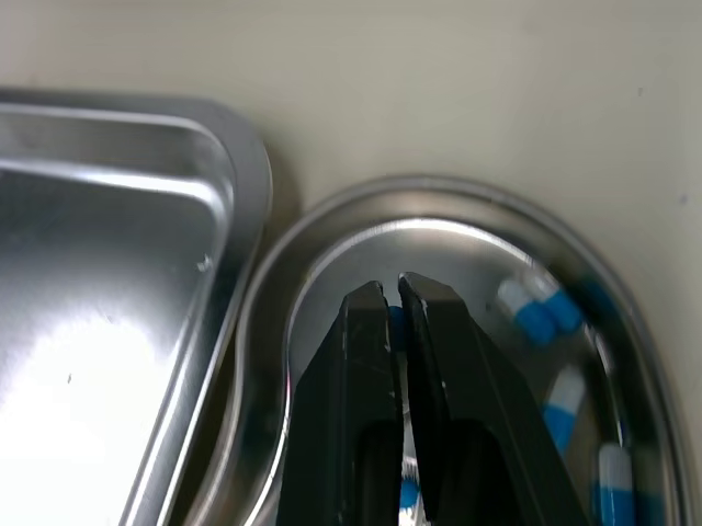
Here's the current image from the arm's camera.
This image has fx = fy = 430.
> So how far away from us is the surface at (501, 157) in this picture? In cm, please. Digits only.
14.0
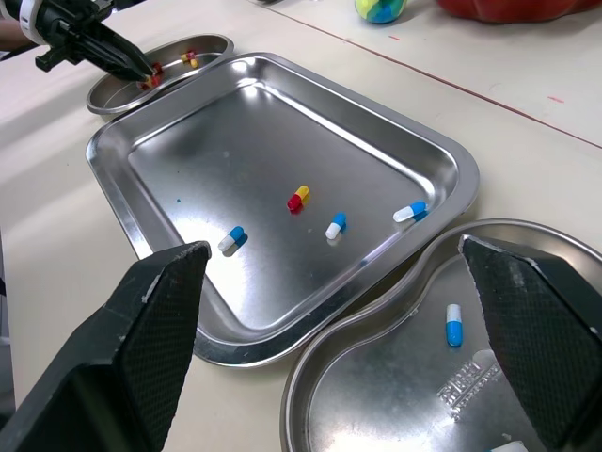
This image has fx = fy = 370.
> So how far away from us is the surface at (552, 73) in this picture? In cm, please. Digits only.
30.6
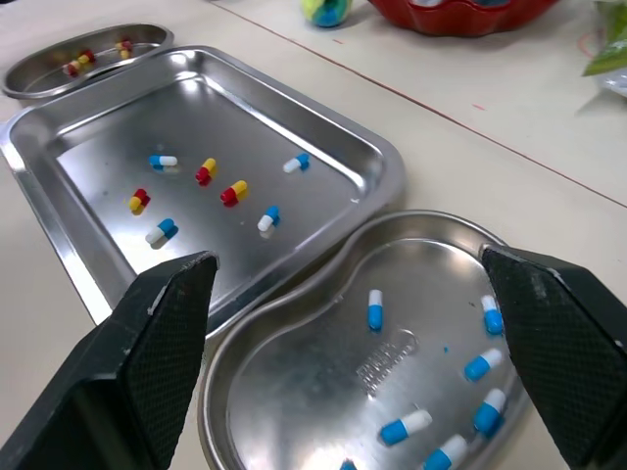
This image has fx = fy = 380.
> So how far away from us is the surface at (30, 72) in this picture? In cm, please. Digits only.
41.3
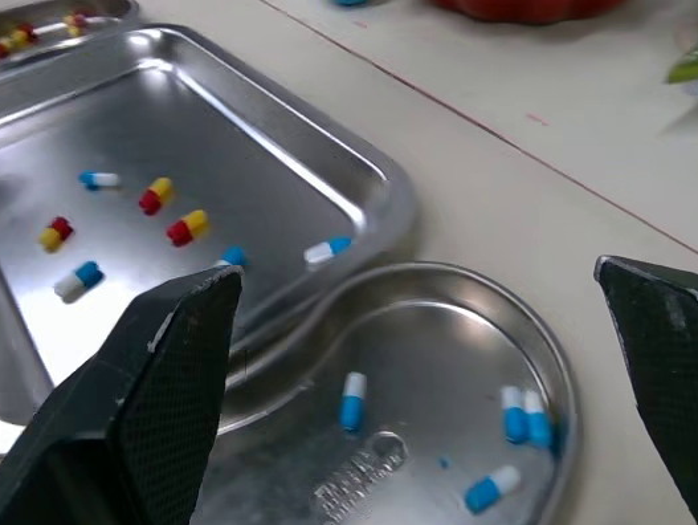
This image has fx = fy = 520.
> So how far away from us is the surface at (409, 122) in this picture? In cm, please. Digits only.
32.1
